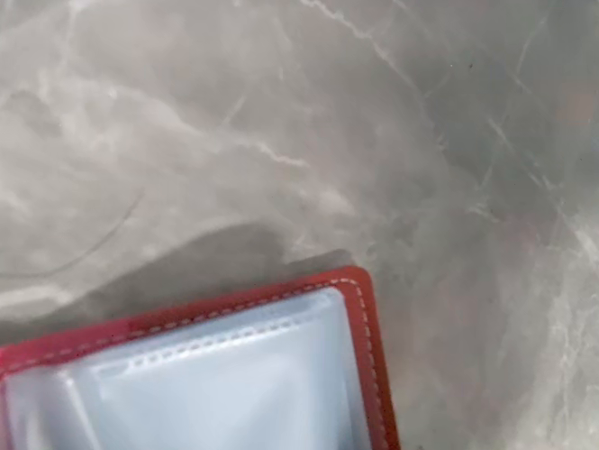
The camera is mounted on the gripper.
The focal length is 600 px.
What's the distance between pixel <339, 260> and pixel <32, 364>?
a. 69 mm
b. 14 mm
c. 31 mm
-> a
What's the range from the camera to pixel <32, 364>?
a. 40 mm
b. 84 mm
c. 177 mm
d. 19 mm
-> b
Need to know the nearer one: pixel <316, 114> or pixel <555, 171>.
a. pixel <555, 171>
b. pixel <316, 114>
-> b
